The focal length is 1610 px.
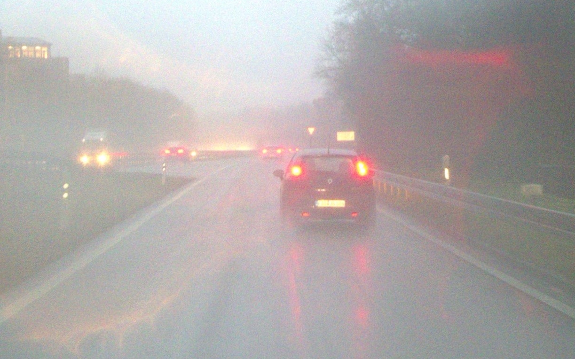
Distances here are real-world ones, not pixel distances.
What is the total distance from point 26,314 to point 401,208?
44.6 feet

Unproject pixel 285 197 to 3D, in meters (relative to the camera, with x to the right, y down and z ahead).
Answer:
(-0.04, 0.31, 27.37)

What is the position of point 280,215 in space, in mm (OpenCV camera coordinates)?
(-113, 620, 27455)

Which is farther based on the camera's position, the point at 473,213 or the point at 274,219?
the point at 473,213

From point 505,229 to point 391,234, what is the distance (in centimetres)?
219

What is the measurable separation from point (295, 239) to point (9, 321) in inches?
549

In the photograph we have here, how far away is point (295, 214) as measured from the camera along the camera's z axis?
1075 inches

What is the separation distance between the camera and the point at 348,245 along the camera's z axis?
27.3m

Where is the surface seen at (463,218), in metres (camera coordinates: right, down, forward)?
(3.28, 0.71, 29.90)

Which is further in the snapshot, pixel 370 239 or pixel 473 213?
pixel 473 213

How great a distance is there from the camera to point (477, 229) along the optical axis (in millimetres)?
26672

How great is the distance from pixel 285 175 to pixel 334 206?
39.3 inches

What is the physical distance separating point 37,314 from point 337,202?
13.5 metres

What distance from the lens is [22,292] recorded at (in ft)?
54.6

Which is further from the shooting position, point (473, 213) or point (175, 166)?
point (175, 166)

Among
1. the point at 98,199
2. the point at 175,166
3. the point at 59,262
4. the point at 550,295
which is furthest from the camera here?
the point at 175,166

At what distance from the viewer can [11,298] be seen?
16.3m

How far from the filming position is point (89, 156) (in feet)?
89.4

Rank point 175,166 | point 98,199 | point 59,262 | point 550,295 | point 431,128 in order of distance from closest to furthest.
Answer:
point 550,295 → point 59,262 → point 98,199 → point 431,128 → point 175,166

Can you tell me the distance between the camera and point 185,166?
57348 mm

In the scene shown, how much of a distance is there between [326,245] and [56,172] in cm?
474

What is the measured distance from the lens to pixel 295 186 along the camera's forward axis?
2735cm

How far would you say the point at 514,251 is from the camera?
22.9m
